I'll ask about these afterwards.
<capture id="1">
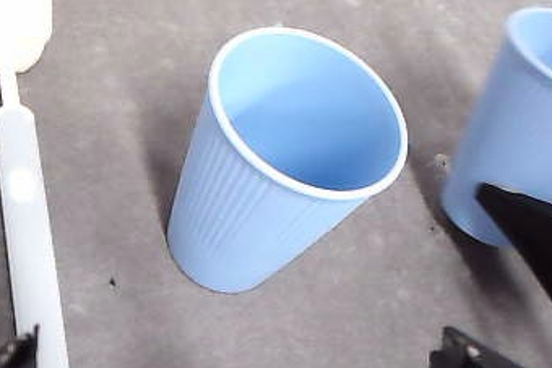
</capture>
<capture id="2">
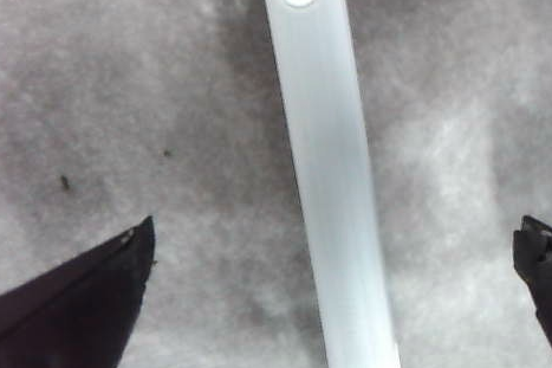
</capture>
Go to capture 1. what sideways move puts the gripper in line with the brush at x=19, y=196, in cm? left by 9.4
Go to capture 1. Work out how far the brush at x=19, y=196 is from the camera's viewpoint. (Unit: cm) 31.7
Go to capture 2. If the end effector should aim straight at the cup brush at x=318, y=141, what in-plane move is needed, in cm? left by 0.5; up by 2.2
